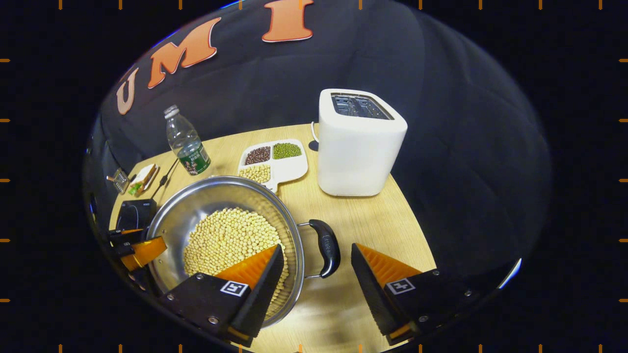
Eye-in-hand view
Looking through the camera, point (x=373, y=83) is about 0.431 m away.
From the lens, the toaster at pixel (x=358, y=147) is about 0.190 m away.
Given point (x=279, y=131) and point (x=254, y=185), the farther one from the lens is point (x=279, y=131).
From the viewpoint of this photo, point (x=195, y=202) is 0.208 m away.
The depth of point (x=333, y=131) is 0.184 m.
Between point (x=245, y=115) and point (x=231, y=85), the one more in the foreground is point (x=231, y=85).
